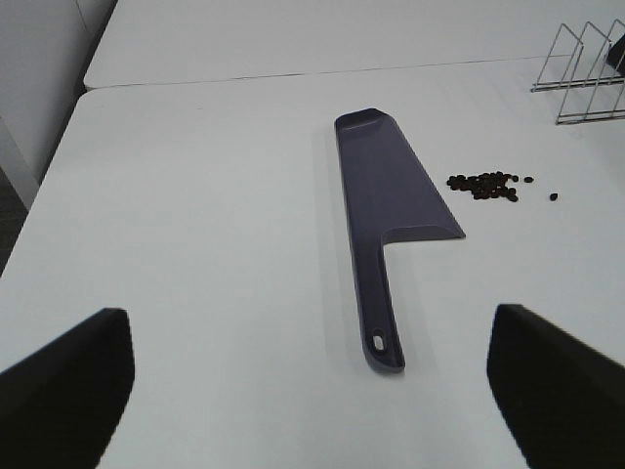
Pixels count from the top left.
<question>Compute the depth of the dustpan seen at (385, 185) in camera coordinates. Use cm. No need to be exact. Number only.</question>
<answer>54</answer>
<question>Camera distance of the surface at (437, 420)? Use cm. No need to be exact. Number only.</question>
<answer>36</answer>
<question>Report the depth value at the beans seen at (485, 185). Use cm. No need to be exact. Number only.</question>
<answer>54</answer>
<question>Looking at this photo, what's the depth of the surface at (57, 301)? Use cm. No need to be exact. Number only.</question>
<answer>44</answer>
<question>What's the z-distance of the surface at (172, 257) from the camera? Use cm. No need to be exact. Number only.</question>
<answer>47</answer>
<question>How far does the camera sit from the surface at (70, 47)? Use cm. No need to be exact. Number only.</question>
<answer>77</answer>
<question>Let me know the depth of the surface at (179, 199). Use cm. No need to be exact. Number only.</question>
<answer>52</answer>
